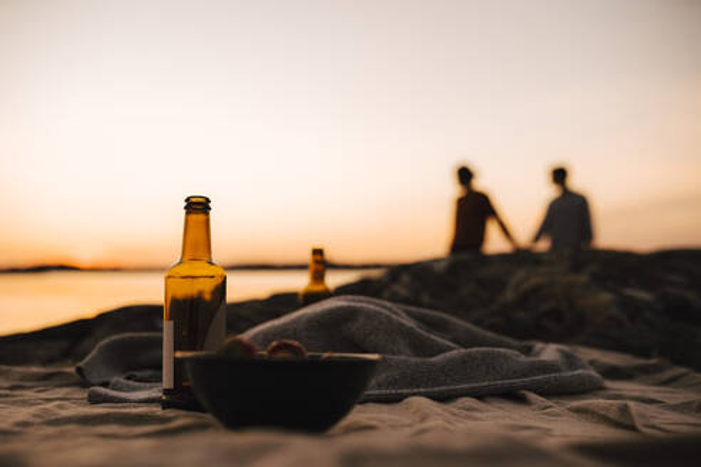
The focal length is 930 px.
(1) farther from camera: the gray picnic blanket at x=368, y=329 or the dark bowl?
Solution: The gray picnic blanket.
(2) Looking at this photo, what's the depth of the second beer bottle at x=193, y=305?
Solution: 101 cm.
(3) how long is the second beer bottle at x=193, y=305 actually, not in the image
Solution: 23 cm.
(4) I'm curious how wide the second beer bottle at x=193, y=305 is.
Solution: 6 cm.
